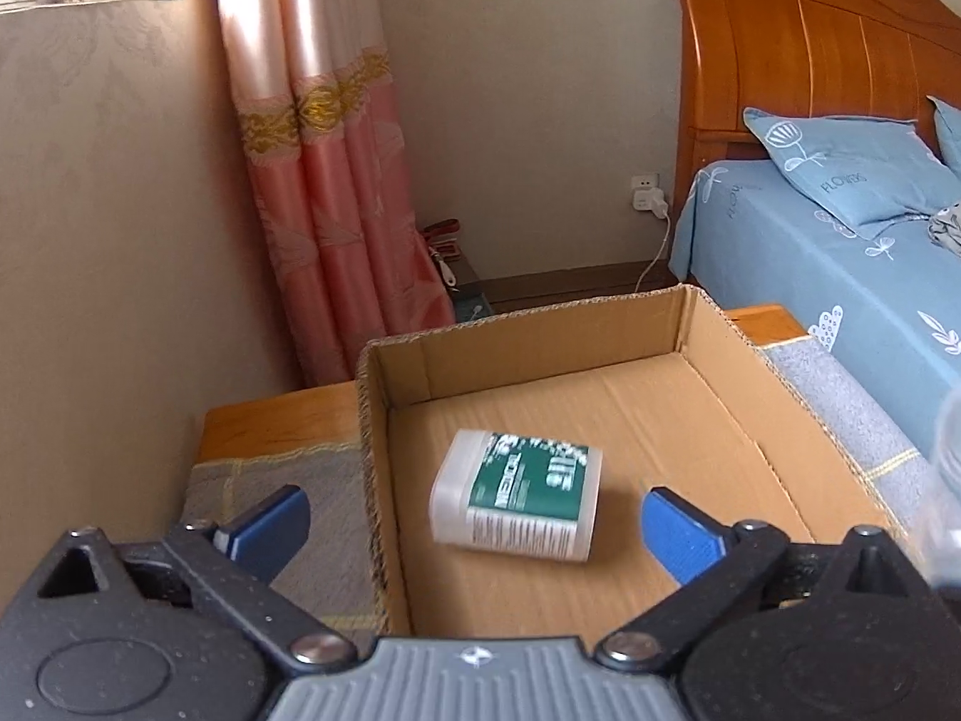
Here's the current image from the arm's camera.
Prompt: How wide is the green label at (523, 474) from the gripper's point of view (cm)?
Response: 5 cm

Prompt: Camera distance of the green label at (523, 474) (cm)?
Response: 26 cm

